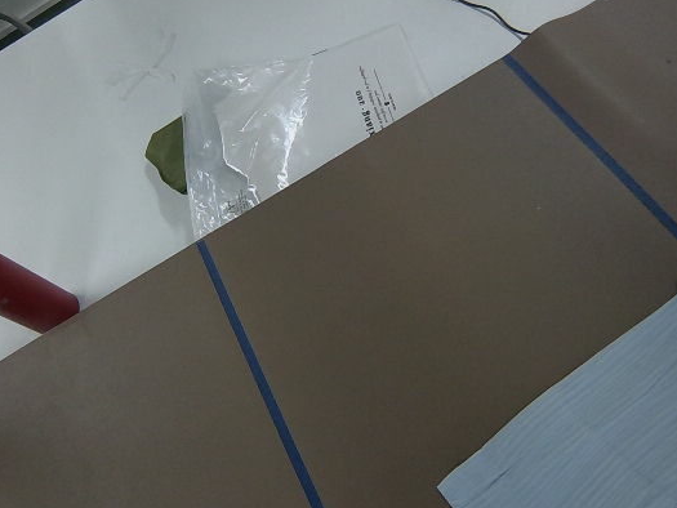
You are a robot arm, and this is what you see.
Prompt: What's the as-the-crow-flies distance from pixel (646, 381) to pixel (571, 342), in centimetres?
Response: I get 6.6 cm.

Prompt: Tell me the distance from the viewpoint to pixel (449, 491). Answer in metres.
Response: Roughly 0.497 m from the viewpoint.

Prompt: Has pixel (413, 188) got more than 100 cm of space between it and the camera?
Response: nope

